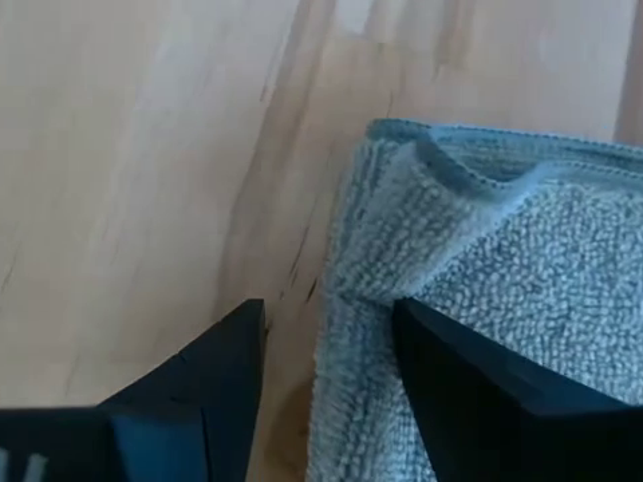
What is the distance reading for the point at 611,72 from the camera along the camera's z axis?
0.130 metres

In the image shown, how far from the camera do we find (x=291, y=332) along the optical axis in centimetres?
10.4

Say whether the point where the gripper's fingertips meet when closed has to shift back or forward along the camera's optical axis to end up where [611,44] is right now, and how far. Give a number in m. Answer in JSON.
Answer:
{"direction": "forward", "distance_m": 0.022}

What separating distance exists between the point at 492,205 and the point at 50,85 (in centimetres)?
11.1

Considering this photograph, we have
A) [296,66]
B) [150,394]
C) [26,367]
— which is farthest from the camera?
[296,66]

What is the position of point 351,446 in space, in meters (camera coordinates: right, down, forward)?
(0.007, 0.047, 0.100)

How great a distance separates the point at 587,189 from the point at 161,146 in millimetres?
111

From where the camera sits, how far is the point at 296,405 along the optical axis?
0.102 m

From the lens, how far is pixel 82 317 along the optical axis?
0.315 ft

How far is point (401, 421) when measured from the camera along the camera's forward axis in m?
0.104

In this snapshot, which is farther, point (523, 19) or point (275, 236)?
point (523, 19)

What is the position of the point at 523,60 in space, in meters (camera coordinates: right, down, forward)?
(0.056, -0.051, 0.126)

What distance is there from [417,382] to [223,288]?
4.8 centimetres

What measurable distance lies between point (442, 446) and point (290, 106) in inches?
3.34

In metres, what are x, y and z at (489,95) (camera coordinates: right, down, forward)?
(0.046, -0.040, 0.123)

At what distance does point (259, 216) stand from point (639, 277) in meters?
0.101

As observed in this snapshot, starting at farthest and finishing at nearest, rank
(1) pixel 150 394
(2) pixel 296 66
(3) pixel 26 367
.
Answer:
1. (2) pixel 296 66
2. (3) pixel 26 367
3. (1) pixel 150 394

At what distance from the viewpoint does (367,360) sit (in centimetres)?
10.3

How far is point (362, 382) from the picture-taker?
102 millimetres

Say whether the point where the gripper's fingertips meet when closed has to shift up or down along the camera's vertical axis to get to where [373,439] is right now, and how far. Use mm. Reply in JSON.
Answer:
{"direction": "down", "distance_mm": 27}

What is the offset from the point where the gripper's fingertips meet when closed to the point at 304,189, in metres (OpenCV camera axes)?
(-0.007, -0.032, 0.000)

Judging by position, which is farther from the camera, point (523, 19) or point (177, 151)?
point (523, 19)

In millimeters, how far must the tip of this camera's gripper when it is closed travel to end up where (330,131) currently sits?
47

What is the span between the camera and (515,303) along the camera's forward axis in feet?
0.370

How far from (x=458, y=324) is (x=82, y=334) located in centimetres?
8.3

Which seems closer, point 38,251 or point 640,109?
point 38,251

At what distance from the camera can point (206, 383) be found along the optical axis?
0.062 metres
